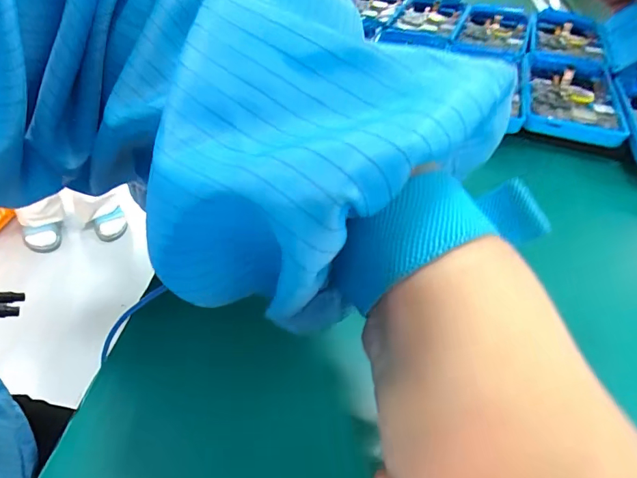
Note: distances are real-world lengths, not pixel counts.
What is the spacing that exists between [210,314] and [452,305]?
0.139m

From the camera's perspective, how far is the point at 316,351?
197 mm

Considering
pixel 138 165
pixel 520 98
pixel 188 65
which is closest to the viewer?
pixel 188 65

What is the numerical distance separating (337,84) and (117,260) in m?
1.187

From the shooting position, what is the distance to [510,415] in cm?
9.4

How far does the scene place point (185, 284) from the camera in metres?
0.124

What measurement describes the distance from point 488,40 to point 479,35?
0.013 metres

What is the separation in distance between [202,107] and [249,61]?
16 millimetres

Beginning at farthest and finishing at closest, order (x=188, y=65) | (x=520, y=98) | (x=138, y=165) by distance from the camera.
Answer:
(x=520, y=98), (x=138, y=165), (x=188, y=65)

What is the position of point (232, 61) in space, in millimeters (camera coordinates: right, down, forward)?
(-23, -45, 109)

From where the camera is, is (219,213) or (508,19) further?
(508,19)

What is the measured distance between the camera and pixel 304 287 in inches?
3.89

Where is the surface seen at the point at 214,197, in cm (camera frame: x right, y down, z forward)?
(-2.3, -0.9, 9.3)

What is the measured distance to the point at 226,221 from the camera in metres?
0.100

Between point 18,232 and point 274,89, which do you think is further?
point 18,232

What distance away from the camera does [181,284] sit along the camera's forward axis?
124 millimetres

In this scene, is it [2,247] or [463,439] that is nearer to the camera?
[463,439]

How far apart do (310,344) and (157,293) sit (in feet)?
0.258

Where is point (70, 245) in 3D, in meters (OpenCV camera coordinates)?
(-0.705, 0.019, 1.139)

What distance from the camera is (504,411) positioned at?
0.094m

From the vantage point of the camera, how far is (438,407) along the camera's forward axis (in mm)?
97

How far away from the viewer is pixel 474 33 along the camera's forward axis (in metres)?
0.484

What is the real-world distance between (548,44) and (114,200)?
3.589 feet
